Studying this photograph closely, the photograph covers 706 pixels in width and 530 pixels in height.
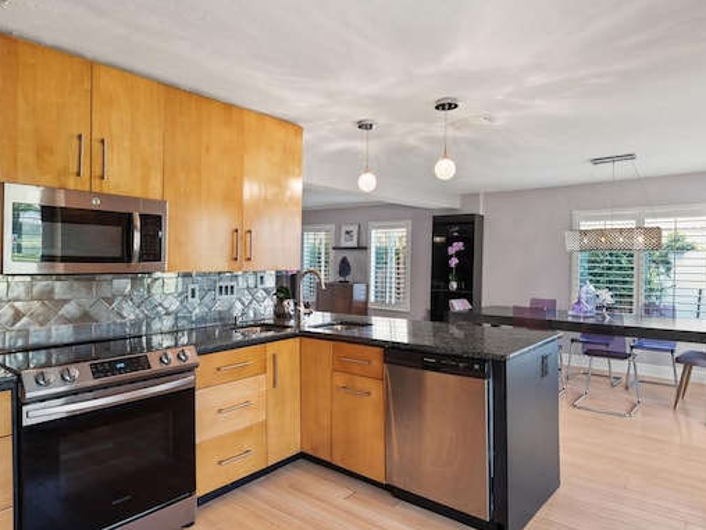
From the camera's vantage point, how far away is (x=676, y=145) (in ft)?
13.7

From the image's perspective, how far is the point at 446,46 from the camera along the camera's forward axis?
7.31 feet

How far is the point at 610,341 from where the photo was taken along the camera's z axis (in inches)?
197

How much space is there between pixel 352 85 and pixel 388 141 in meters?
1.32

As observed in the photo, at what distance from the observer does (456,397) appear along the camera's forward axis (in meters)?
2.39

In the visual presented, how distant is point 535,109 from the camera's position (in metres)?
3.18

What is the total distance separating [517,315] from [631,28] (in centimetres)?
330

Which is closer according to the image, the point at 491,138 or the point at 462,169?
the point at 491,138

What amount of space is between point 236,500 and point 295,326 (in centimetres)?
110

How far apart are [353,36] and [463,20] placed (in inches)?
18.8

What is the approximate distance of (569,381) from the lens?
553 cm

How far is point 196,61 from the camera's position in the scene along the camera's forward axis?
2393 mm

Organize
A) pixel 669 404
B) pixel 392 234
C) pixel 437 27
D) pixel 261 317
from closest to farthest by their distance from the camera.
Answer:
pixel 437 27, pixel 261 317, pixel 669 404, pixel 392 234

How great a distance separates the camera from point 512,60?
2392mm

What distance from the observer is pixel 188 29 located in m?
2.06

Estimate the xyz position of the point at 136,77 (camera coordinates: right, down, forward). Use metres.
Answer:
(-1.15, -1.00, 2.50)

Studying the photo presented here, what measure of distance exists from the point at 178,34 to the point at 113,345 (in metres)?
1.56

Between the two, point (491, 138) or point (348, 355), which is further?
point (491, 138)

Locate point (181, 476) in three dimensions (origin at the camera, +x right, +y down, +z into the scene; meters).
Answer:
(-0.85, 1.04, 2.33)

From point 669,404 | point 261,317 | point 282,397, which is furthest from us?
point 669,404

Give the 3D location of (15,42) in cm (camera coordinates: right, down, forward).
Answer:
(-150, -99, 206)

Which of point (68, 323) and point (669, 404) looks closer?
point (68, 323)

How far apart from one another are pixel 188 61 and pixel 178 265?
1.10 metres
